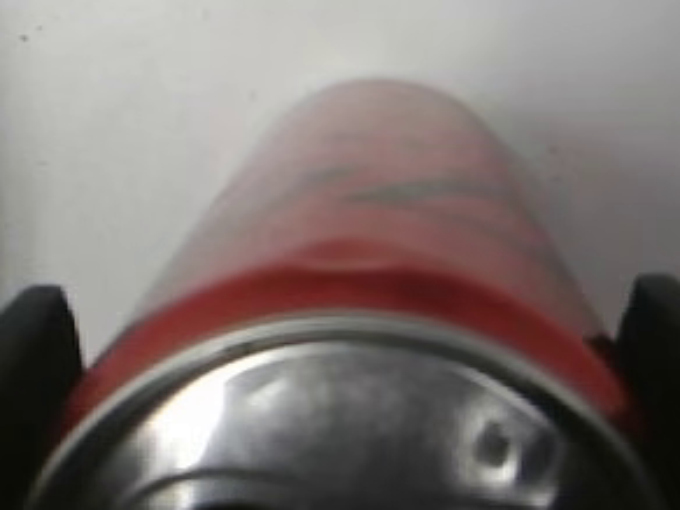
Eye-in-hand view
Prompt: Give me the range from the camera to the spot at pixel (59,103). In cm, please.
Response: The spot at pixel (59,103) sits about 21.8 cm away.

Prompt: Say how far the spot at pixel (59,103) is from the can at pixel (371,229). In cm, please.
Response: Roughly 12.6 cm in a straight line.

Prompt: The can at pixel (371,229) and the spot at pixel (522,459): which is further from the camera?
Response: The can at pixel (371,229), I'd say.

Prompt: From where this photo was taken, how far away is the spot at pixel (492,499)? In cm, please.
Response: It's about 8.9 cm away.

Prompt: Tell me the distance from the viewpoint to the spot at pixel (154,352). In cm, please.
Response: Roughly 9.2 cm.

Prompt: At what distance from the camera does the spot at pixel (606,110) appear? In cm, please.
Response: Estimated at 21.4 cm.

